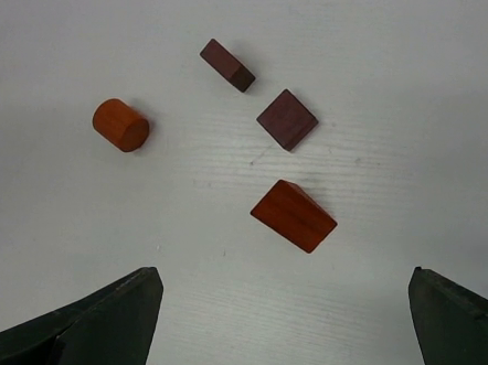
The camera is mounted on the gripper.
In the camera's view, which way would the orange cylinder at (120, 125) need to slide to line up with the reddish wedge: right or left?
Right
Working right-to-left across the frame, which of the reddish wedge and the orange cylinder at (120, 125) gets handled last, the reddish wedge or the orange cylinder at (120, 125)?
The orange cylinder
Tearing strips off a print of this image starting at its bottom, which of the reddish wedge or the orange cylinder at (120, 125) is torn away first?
The reddish wedge
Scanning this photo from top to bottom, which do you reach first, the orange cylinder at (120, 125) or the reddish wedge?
The orange cylinder
